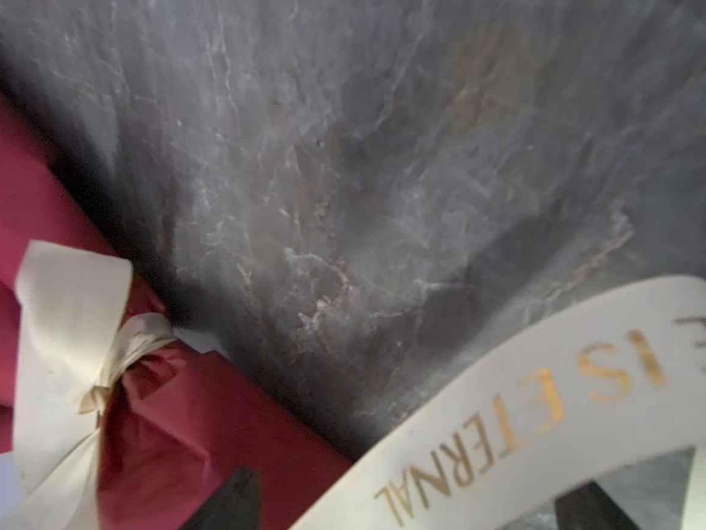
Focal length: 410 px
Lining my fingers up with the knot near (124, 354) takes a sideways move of eleven centimetres to the left.
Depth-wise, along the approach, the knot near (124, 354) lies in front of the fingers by six centimetres.
